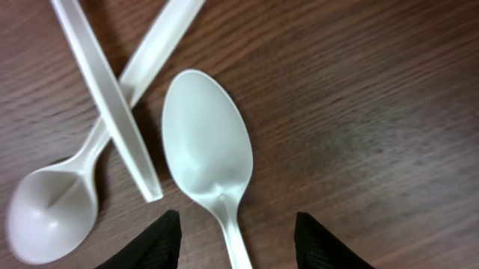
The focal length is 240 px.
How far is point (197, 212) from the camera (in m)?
0.116
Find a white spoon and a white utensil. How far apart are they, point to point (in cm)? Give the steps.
White spoon: at (206, 145), depth ≈ 10.7 cm
White utensil: at (54, 204), depth ≈ 11.0 cm
Difference across the image ≈ 7.6 cm
Depth difference = 11.0 - 10.7 = 0.3 cm
Straight-line distance = √(difference across the image² + depth difference²) = √(7.6² + 0.3²) = 7.6 cm
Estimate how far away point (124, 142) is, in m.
0.099
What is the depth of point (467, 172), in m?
0.116
